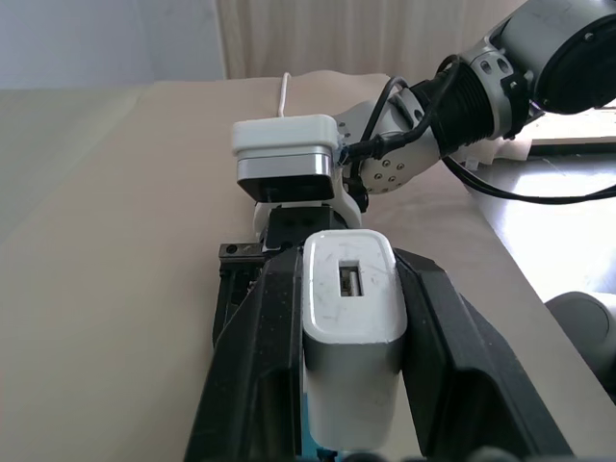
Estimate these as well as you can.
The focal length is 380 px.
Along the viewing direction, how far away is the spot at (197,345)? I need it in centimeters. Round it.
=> 22
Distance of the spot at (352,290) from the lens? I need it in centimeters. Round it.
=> 9
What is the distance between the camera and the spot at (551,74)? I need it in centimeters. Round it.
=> 23
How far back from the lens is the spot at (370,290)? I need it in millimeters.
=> 83
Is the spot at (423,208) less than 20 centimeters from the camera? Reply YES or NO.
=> NO
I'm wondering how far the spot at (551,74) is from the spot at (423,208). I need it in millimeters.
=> 128
